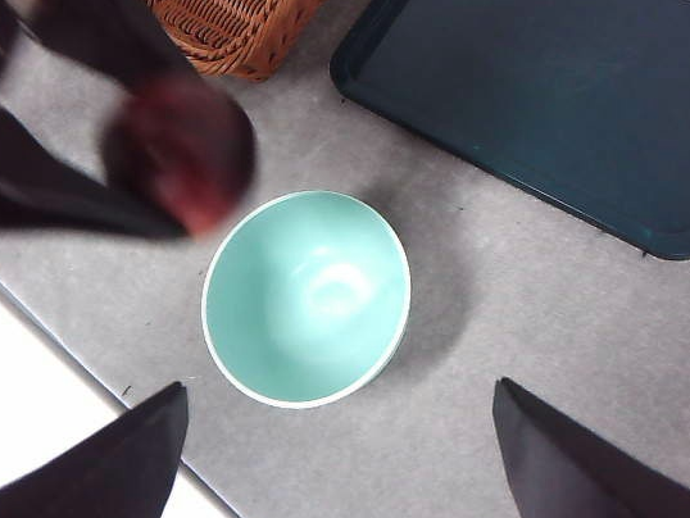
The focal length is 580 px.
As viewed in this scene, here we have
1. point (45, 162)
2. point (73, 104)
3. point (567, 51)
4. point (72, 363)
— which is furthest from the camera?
point (73, 104)

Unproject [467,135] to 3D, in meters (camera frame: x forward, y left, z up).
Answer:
(0.368, -0.078, 0.079)

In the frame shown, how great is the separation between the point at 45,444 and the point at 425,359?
0.26 metres

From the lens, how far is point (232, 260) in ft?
1.13

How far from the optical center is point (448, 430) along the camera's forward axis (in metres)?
0.32

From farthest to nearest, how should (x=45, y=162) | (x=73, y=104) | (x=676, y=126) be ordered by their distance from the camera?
1. (x=73, y=104)
2. (x=676, y=126)
3. (x=45, y=162)

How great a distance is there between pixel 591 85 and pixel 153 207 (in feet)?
0.94

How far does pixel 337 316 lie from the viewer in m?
0.36

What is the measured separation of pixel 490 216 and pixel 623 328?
0.10m

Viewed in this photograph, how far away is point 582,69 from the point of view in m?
0.36

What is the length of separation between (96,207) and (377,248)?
191 mm

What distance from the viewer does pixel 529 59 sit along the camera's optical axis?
37.3cm

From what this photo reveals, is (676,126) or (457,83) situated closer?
(676,126)

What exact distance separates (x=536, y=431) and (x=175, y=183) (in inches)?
4.99

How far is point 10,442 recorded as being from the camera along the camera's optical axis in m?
0.40

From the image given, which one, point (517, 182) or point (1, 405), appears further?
point (1, 405)

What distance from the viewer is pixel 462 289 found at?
0.34m

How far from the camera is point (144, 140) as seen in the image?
174mm

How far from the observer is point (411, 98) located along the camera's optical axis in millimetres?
389

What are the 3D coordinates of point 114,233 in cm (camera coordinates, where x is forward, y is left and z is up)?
(18.0, 7.2, 0.8)

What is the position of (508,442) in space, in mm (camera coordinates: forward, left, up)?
(112, -32, -36)

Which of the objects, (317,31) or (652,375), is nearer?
(652,375)
